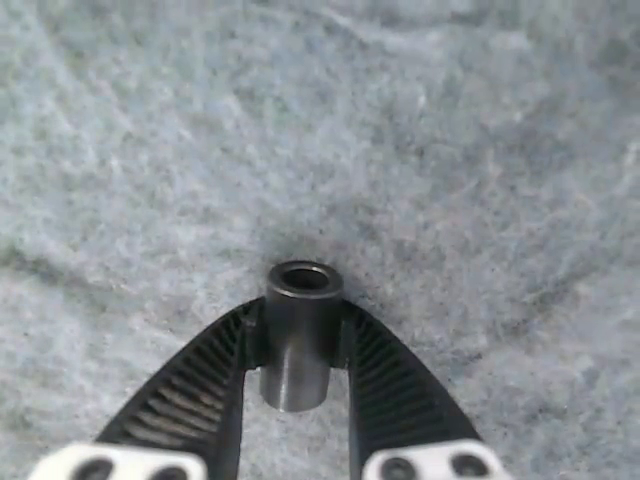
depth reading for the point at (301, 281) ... 112 millimeters
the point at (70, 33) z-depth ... 94 millimeters
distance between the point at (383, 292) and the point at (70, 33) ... 91 millimeters
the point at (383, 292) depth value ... 117 millimeters
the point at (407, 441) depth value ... 80 millimeters
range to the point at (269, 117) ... 100 millimeters
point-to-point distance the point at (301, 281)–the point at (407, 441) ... 45 millimeters
